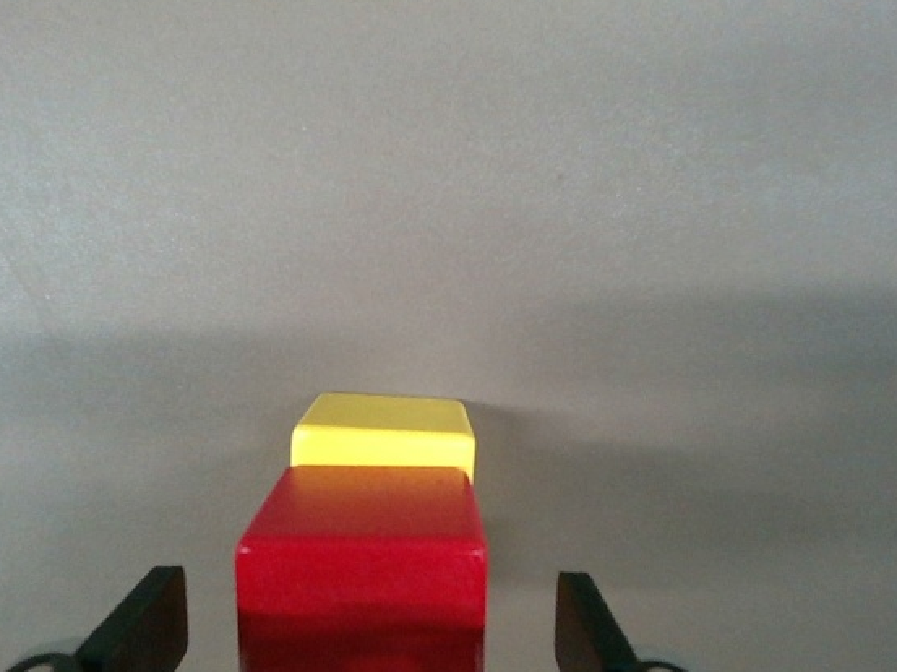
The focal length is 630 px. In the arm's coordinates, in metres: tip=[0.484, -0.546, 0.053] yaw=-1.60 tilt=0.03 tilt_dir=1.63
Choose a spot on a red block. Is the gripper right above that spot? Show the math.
Red block: pixel (362, 560)
Where the gripper would land: (372, 609)
Offset right in the picture ≈ 0.002 m
Offset up in the picture ≈ 0.027 m
Picture right, in the arm's axes = (cos(yaw), sin(yaw)) = (cos(-1.60), sin(-1.60)) = (-0.029, -1.000)
Picture up, in the arm's axes = (-sin(yaw), cos(yaw)) = (1.000, -0.029)
Move = offset right · picture right + offset up · picture up = 0.002 · (-0.029, -1.000) + 0.027 · (1.000, -0.029) = (0.027, -0.003) m
Target = tip + move = (0.484, -0.546) + (0.027, -0.003) = (0.511, -0.549) m
Length of the move = √(0.027² + (-0.003)²) = 0.027 m
Lined up (within 0.02 m)? 0.027 ≥ 0.02, so no
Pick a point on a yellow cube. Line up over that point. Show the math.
Yellow cube: pixel (347, 429)
Where the gripper would land: (372, 609)
Offset right in the picture ≈ -0.006 m
Offset up in the picture ≈ 0.046 m
Picture right, in the arm's axes = (cos(yaw), sin(yaw)) = (cos(-1.60), sin(-1.60)) = (-0.029, -1.000)
Picture up, in the arm's axes = (-sin(yaw), cos(yaw)) = (1.000, -0.029)
Move = offset right · picture right + offset up · picture up = -0.006 · (-0.029, -1.000) + 0.046 · (1.000, -0.029) = (0.046, 0.005) m
Target = tip + move = (0.484, -0.546) + (0.046, 0.005) = (0.530, -0.541) m
Length of the move = √(0.046² + 0.005²) = 0.046 m
Already lined up (within 0.02 m)? 0.046 ≥ 0.02, so no
